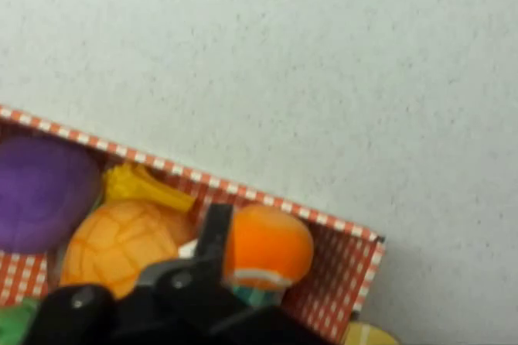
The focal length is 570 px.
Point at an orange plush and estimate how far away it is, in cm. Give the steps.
Position in the image: (268, 246)
Edge pixels: (263, 289), (277, 209)
Apparent size = √((277 − 263)² + (289 − 209)²) = 81 px
Actual size ≈ 4.2 cm
Distance = focal length × actual size / apparent size = 570 × 4.2 / 81 = 29.6 cm
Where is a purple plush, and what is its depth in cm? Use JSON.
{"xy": [35, 186], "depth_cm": 34.1}
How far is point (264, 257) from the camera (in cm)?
28.3
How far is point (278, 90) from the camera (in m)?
0.404
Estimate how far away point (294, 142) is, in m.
0.409
